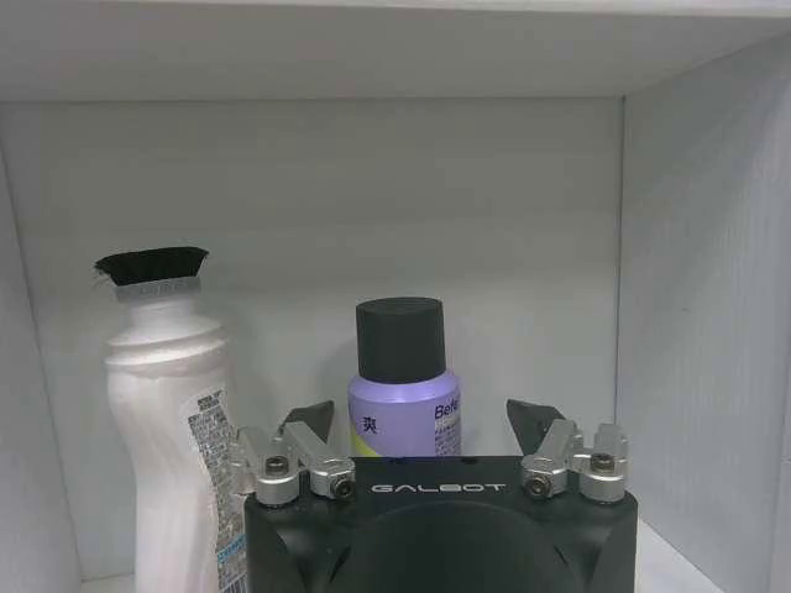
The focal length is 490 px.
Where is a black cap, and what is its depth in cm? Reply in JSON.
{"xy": [399, 330], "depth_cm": 17.4}
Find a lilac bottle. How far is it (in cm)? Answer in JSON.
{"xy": [404, 398], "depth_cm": 17.3}
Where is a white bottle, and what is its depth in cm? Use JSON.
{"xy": [168, 376], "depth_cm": 15.3}
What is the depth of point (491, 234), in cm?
22.5
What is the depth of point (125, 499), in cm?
20.9
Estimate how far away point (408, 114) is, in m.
0.209
